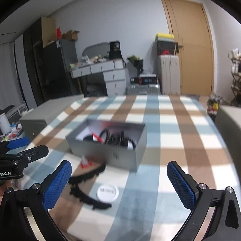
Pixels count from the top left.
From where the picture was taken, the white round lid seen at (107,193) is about 18.1 centimeters away.
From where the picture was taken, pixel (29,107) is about 242.9 centimeters away.
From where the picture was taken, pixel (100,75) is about 209.6 centimeters away.
